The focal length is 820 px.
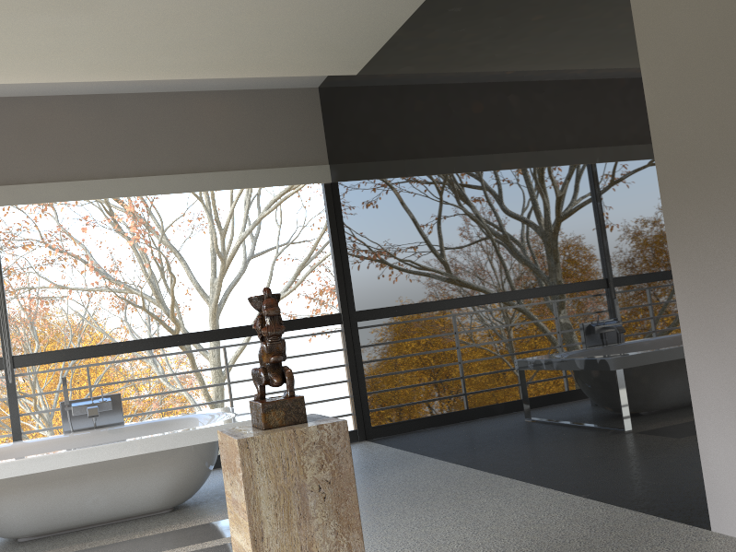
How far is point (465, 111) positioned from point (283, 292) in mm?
16222

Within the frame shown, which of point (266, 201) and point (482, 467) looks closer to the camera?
point (482, 467)

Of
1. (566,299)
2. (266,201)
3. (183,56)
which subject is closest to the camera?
(566,299)

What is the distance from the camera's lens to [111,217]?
16.7m

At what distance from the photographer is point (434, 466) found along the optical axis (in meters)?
5.14

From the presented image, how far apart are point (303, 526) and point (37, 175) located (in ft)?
16.1

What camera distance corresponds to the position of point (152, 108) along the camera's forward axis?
6485 mm

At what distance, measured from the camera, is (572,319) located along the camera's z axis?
373 cm

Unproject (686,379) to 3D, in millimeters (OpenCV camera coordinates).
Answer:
(1202, 389, 3059)

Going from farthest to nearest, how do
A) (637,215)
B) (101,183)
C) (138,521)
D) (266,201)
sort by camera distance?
(266,201)
(101,183)
(138,521)
(637,215)

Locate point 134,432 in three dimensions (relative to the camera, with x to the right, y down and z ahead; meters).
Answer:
(-1.56, 1.05, 5.47)

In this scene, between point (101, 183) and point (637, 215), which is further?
point (101, 183)

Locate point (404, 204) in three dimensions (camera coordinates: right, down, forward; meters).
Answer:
(0.25, -0.48, 5.45)

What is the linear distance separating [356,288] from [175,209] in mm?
2749

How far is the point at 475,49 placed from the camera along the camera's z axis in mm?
4323

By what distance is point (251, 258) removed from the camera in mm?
20971

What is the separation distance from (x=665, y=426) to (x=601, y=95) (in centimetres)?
136

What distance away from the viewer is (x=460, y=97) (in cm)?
455

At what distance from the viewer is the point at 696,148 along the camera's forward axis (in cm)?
289

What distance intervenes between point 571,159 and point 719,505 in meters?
1.55

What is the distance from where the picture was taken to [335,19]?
16.2ft

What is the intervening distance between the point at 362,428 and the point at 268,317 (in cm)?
473

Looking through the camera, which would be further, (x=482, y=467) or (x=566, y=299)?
(x=482, y=467)
